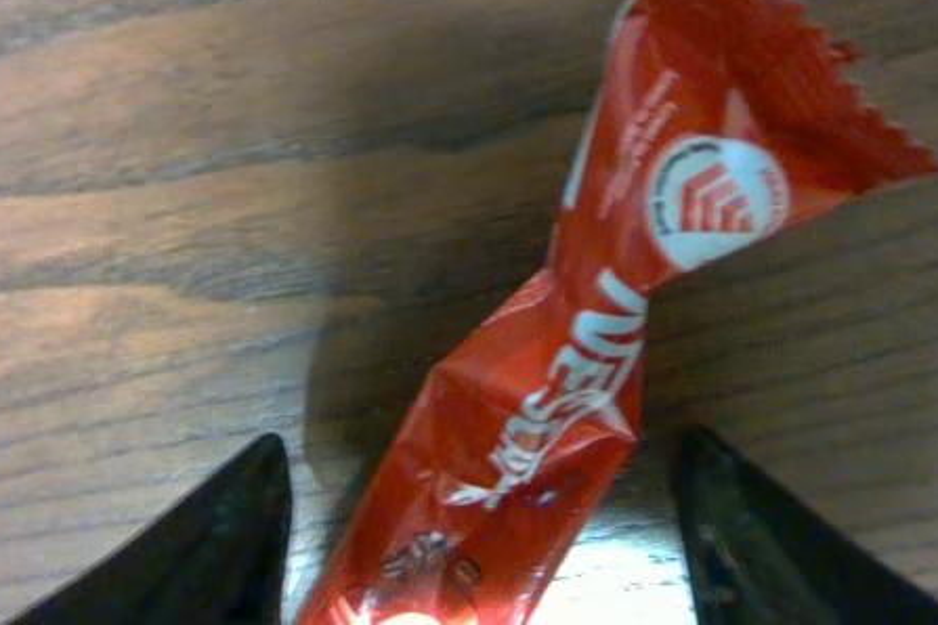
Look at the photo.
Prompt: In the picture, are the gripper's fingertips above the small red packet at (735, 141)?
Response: no

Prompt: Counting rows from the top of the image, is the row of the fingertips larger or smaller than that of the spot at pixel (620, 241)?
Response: larger

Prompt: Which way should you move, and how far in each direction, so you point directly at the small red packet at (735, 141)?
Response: 0.026 metres to the right, then 0.053 metres up

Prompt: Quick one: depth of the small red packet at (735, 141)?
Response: 0.066 metres

